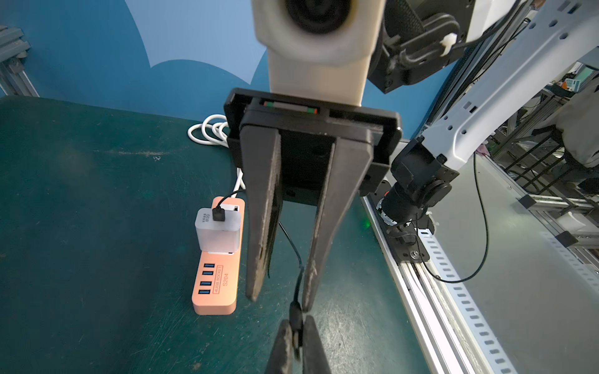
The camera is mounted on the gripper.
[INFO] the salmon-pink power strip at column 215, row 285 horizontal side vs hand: left
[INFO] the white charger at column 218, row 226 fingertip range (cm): 18
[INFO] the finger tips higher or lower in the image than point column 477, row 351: higher
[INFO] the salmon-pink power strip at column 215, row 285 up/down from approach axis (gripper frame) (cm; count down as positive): 11
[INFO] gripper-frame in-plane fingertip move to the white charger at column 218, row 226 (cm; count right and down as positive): [-9, 5]
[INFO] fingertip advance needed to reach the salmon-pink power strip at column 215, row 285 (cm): 12
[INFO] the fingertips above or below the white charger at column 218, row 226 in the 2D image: below
